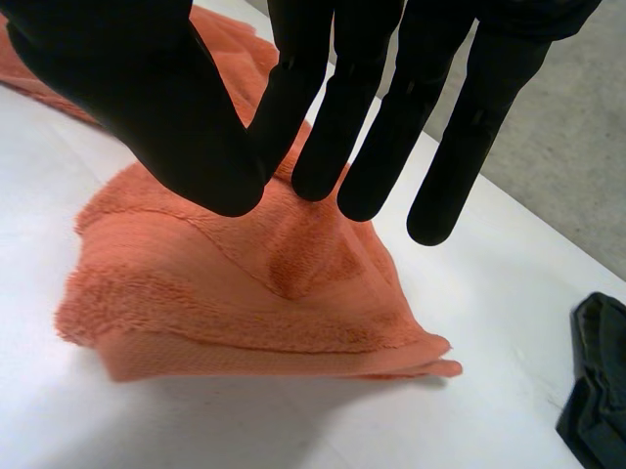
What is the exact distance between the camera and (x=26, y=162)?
0.759 ft

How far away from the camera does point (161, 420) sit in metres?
0.162

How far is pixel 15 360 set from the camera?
0.513ft

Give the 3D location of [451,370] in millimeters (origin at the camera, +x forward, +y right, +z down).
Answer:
(240, 89, 87)

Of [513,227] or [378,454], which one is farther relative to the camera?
[513,227]

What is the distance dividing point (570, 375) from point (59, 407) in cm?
34.6

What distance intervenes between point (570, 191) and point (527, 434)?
432 millimetres

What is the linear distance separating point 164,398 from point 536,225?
53.6 cm

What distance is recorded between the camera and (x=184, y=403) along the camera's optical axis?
170 mm

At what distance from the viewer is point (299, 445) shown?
178 mm

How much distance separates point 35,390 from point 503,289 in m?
0.356

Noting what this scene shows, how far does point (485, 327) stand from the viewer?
0.306 meters

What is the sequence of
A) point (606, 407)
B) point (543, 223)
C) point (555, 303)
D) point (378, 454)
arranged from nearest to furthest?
point (378, 454) → point (606, 407) → point (555, 303) → point (543, 223)

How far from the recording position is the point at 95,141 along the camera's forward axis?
267mm

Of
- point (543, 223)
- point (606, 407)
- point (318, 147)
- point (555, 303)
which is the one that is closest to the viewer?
point (318, 147)

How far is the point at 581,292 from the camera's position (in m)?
0.434

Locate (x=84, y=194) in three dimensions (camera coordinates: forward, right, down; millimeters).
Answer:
(231, -136, -22)

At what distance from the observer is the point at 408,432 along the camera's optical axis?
0.678 feet

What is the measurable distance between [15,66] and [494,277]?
1.416ft

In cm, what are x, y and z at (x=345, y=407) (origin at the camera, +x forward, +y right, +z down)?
(20.1, 1.9, 9.2)

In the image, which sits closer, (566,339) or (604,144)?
(566,339)

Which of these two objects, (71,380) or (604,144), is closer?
(71,380)

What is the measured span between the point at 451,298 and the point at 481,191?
282mm
